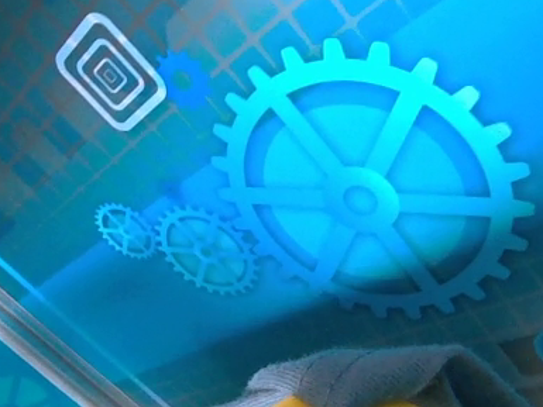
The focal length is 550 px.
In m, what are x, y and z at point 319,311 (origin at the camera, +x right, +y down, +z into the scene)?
(0.053, 0.118, 0.595)

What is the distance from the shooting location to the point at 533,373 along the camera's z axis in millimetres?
515

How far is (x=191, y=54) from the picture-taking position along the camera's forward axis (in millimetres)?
468

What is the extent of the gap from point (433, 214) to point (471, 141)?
8.0 cm

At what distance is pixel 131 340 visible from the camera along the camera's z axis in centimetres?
79.1

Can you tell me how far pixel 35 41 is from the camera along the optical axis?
0.531 m

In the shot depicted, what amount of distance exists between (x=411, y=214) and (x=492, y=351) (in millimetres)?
176

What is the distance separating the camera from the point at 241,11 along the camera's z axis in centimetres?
42.6

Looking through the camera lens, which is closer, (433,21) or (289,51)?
(433,21)

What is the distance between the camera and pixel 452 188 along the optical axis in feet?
1.436

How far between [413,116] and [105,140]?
31.4 centimetres

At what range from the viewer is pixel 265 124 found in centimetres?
47.9

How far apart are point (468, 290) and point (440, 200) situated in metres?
0.102

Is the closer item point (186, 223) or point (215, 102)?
point (215, 102)

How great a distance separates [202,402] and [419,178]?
535 mm

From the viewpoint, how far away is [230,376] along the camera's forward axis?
746mm

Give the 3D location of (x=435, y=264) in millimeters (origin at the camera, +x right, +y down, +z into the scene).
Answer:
(149, 55, 490)

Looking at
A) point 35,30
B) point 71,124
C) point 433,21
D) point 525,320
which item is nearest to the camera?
point 433,21

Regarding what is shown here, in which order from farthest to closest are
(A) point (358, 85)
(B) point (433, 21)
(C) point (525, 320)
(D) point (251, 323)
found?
1. (D) point (251, 323)
2. (C) point (525, 320)
3. (A) point (358, 85)
4. (B) point (433, 21)

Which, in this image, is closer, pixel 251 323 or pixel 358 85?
pixel 358 85

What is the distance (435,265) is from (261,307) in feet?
0.728

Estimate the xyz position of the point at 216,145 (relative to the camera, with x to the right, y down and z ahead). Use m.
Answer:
(-0.049, -0.053, 0.516)

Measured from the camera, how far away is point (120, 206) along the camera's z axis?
2.053ft
